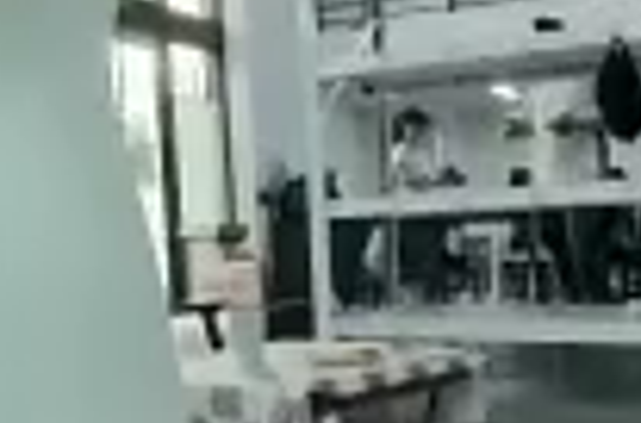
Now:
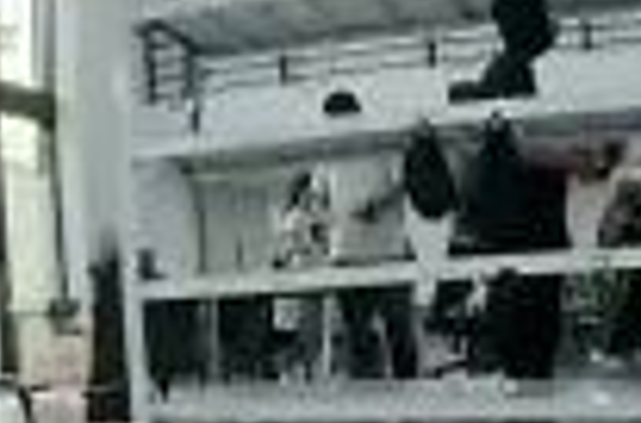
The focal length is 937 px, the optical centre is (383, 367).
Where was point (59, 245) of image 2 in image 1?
[226, 172]
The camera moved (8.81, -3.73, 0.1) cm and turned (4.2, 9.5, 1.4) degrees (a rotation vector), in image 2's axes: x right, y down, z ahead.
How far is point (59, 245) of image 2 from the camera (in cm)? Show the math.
Match in image 1: (226, 172)
Lens distortion: too large to triangulate
Depth by eye ≈ 619.3 cm
